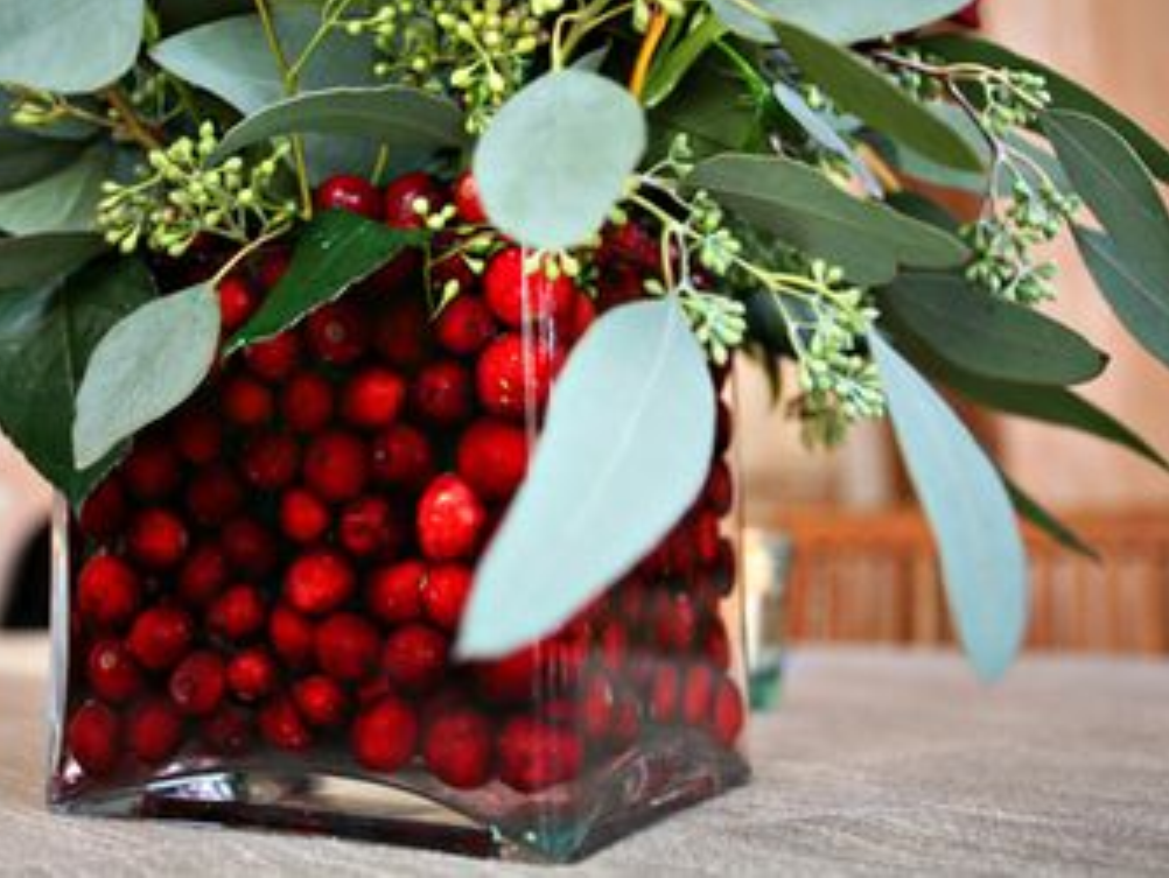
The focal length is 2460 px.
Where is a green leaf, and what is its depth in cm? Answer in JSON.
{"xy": [596, 477], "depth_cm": 44.7}
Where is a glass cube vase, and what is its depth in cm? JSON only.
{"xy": [365, 589], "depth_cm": 54.1}
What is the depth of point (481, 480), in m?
0.523
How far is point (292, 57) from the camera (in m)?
0.569
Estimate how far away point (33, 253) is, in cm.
58.1
